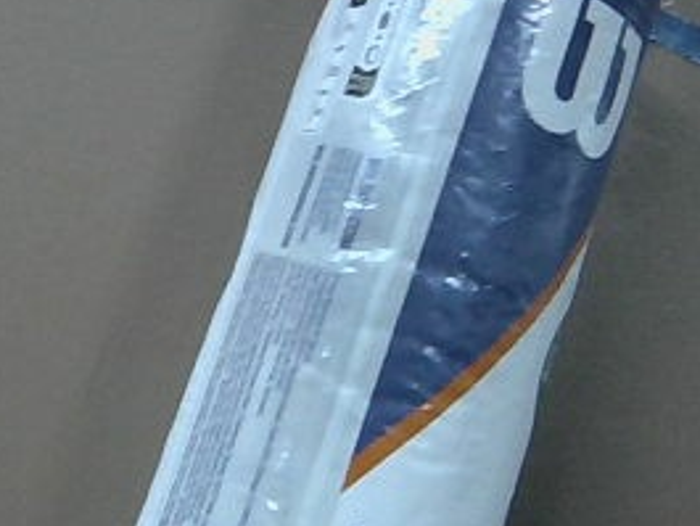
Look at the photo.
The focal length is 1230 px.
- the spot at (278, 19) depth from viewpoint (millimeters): 325
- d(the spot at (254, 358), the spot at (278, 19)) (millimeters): 106
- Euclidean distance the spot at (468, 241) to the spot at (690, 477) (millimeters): 117
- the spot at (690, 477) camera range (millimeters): 334
